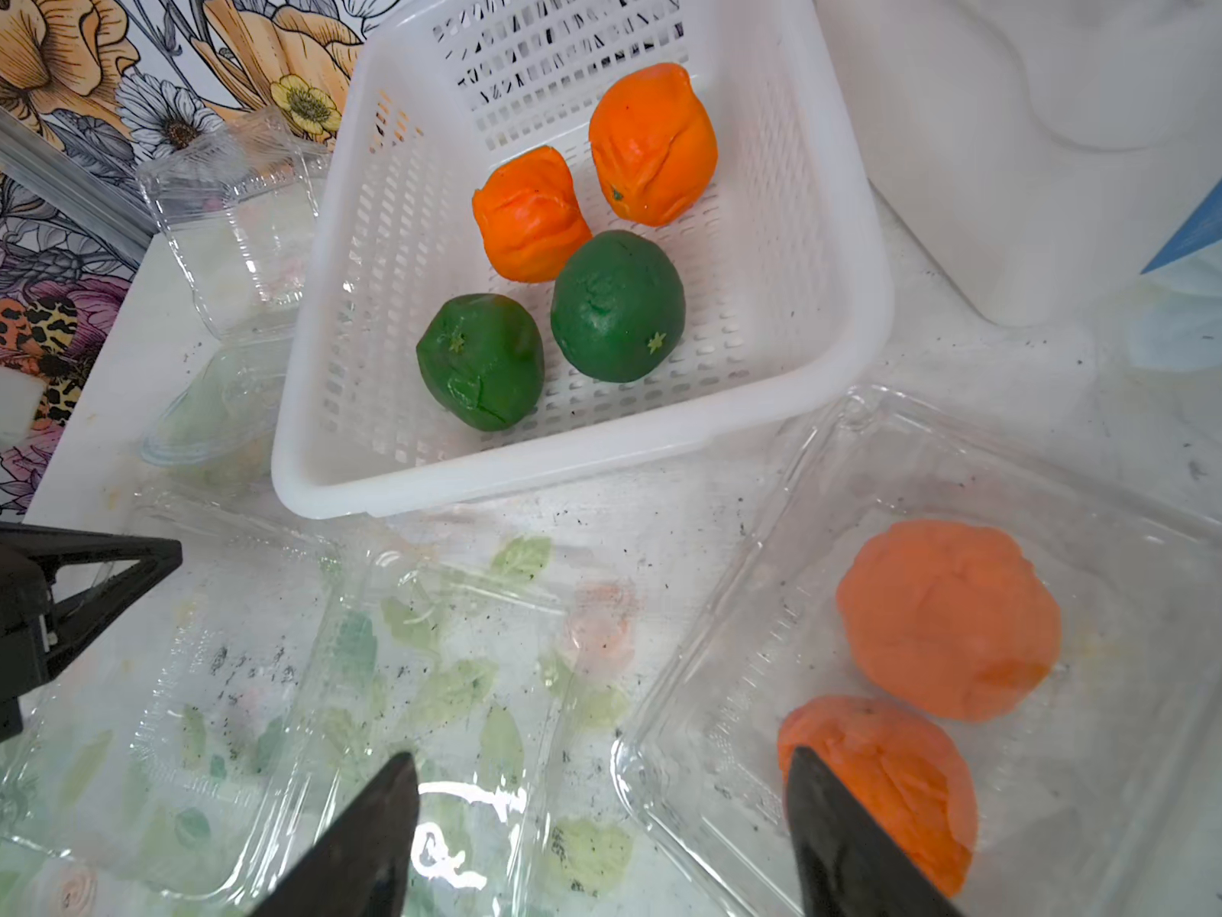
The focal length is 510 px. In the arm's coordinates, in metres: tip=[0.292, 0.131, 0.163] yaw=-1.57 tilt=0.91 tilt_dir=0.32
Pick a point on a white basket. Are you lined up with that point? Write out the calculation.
White basket: pixel (514, 477)
Where the gripper would land if lowered vertically: (730, 732)
Offset right in the image ≈ -0.057 m
Offset up in the image ≈ 0.083 m
Image right, in the arm's axes = (cos(yaw), sin(yaw)) = (cos(-1.57), sin(-1.57)) = (0.001, -1.000)
Image up, in the arm's axes = (-sin(yaw), cos(yaw)) = (1.000, 0.001)
Move = offset right · image right + offset up · image up = -0.057 · (0.001, -1.000) + 0.083 · (1.000, 0.001) = (0.083, 0.057) m
New position = tip + move = (0.292, 0.131) + (0.083, 0.057) = (0.375, 0.188) m
Distance to move = √(0.083² + 0.057²) = 0.101 m
Lined up (within 0.02 m)? 0.101 ≥ 0.02, so no
